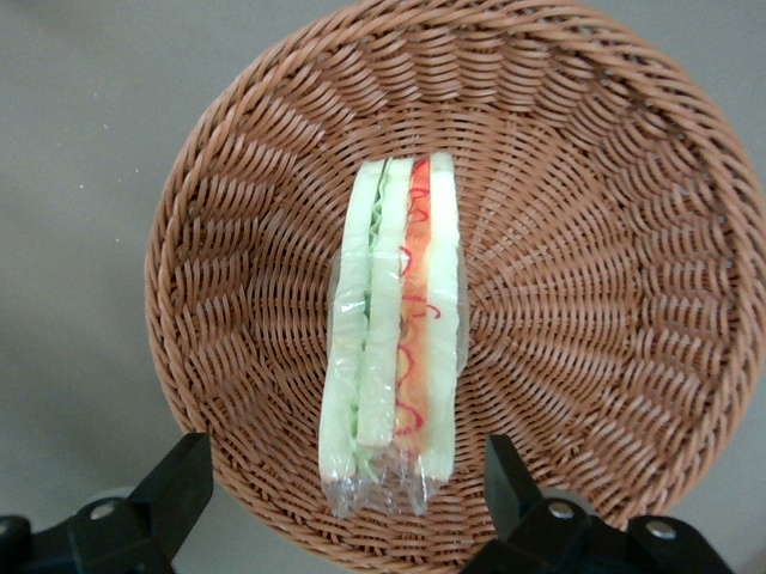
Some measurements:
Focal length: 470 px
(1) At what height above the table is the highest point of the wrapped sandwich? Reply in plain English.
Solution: The top of the wrapped sandwich is 13.5 cm above the table.
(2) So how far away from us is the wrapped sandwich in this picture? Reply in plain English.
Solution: The wrapped sandwich has a depth from the camera of 16.9 cm.
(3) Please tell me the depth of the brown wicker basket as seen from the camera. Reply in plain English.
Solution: Relative to the camera, the brown wicker basket sits at a depth of 24.6 cm.
